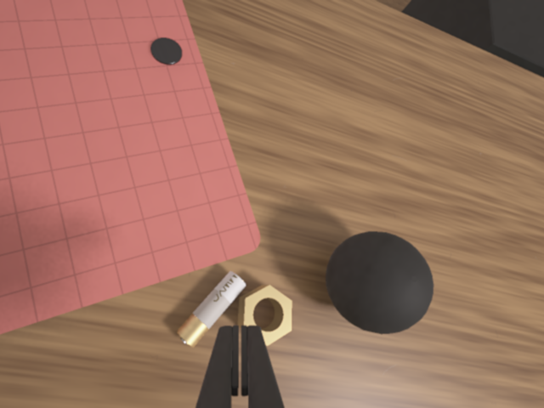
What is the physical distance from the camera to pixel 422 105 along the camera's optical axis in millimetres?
323

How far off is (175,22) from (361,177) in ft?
0.67

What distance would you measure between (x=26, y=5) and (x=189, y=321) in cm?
25.3

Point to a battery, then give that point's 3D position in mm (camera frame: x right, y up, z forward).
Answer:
(211,309), at (-38, -66, 187)

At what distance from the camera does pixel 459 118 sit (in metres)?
0.34

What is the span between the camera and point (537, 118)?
38.3 cm

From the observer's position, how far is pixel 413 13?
143.0cm

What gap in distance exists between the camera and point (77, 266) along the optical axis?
180mm

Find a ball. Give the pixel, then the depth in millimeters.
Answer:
[379,282], 179 millimeters

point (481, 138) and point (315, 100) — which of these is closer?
point (315, 100)

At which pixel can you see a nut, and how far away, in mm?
(280, 312), 205 mm

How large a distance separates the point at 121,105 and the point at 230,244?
0.13 m

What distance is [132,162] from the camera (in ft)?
0.68

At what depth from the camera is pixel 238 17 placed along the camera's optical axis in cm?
27.2

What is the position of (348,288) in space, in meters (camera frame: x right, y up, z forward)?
(0.046, -0.051, 0.187)

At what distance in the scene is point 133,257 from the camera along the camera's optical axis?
0.19 m

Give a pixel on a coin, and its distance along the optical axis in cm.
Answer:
[166, 51], 23.6 cm

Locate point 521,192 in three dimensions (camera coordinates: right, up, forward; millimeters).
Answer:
(261, 12, 338)

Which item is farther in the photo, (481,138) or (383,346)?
(481,138)

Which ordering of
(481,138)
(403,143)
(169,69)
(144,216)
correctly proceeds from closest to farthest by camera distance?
(144,216) → (169,69) → (403,143) → (481,138)

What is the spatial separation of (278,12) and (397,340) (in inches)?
12.04
